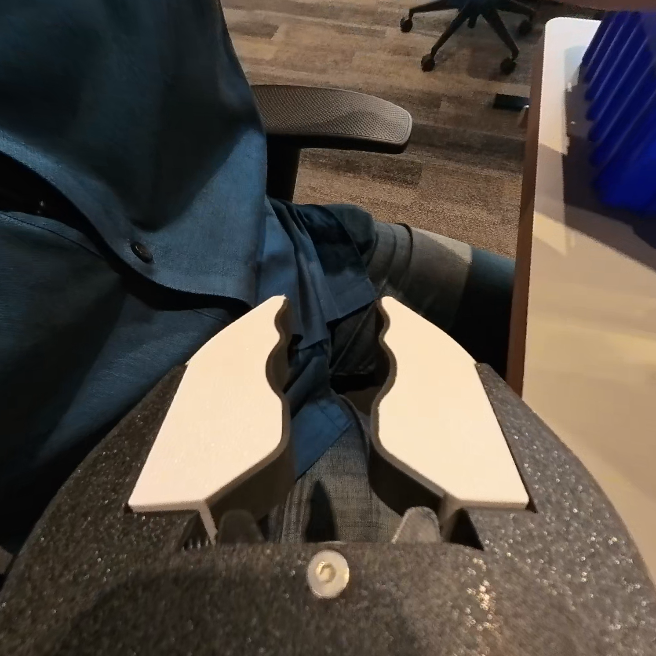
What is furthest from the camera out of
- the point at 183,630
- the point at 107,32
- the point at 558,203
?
the point at 558,203

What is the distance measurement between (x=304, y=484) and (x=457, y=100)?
6.292 ft

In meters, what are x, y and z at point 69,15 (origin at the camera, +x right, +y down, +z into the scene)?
(-0.117, -0.143, 0.163)

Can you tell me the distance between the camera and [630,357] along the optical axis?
0.233 meters

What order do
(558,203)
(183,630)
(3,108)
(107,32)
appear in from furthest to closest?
(558,203)
(107,32)
(3,108)
(183,630)

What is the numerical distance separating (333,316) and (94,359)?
0.825 ft

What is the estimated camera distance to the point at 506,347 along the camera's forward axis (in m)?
0.453

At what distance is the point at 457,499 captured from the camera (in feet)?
0.206

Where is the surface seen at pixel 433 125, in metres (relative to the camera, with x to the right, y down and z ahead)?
(0.482, -0.917, 1.574)

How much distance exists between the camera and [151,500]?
0.064 metres

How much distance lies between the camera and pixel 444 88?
1.688m

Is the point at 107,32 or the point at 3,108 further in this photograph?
the point at 107,32

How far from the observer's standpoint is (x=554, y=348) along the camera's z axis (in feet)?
0.785

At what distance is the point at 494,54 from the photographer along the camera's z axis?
179.5 cm

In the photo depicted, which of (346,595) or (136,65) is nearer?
(346,595)

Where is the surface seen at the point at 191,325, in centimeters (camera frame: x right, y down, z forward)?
(-8.9, -0.2, 23.4)

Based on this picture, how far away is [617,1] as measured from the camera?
22.3 centimetres

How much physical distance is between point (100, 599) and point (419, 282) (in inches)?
17.40

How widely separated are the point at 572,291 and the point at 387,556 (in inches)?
10.89

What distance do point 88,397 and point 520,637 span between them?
215mm

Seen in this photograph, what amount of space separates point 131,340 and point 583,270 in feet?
1.050

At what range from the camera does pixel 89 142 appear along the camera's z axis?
0.610ft

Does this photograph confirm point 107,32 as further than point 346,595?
Yes
